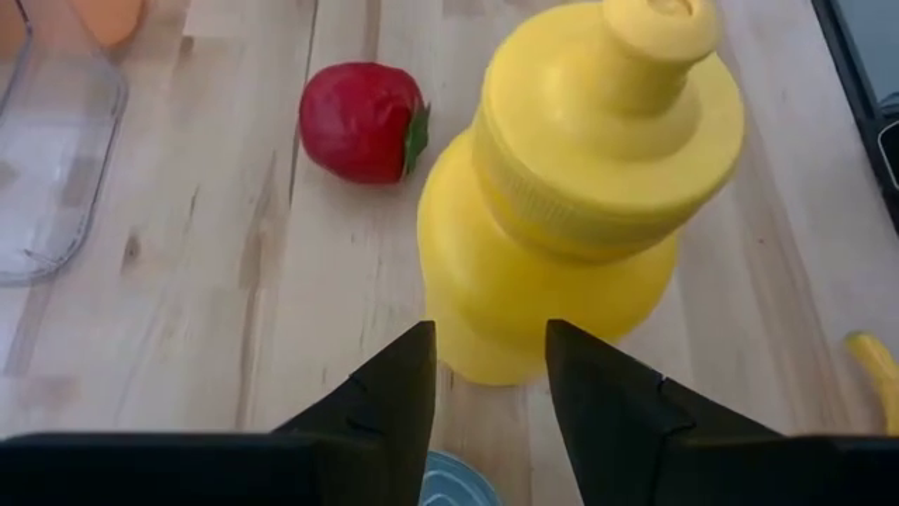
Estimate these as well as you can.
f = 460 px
### If a second camera were placed far out along the first camera's view direction, facing back at it, which object would it see as more distant, the bottle at pixel x=592, y=156 or the red strawberry at pixel x=363, y=110?
the bottle

### If a scanner swept across the photo starting from its right edge, which would it reach first, the bottle at pixel x=592, y=156 or the red strawberry at pixel x=363, y=110?
the bottle

### Suppose we store range-from-camera for the red strawberry at pixel x=363, y=110 and the bottle at pixel x=592, y=156. Which gets the maximum of the two ranges, the bottle at pixel x=592, y=156 or the red strawberry at pixel x=363, y=110?
the red strawberry

### The bottle at pixel x=592, y=156 is not as close as the red strawberry at pixel x=363, y=110 to which side edge of the photo, right or left?
left

